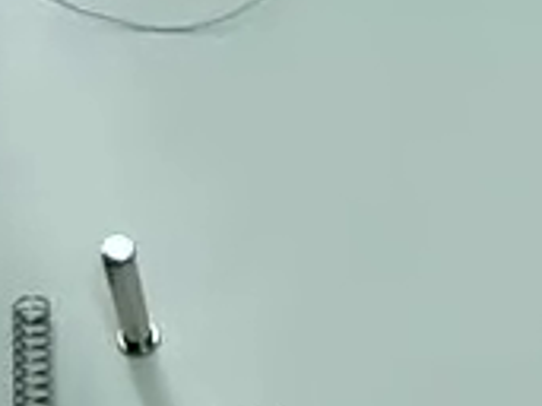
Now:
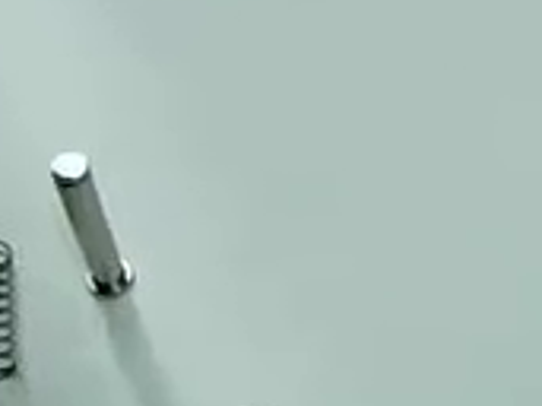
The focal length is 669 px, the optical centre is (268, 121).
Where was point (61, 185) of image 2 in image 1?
[108, 264]
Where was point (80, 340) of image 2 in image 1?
[112, 392]
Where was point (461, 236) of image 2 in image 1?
[449, 321]
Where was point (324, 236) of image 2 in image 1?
[330, 314]
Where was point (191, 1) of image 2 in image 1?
[218, 75]
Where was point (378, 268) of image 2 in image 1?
[375, 345]
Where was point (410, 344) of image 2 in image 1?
out of view
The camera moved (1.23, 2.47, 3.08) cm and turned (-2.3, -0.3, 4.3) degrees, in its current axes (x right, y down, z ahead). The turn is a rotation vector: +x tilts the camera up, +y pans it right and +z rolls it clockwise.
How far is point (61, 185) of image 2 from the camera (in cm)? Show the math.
In image 1: (108, 264)
Lens distortion: too large to triangulate
Depth by eye ≈ 18.7 cm
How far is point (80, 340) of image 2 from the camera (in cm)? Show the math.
In image 1: (112, 392)
Lens distortion: too large to triangulate
Depth by eye ≈ 20.8 cm
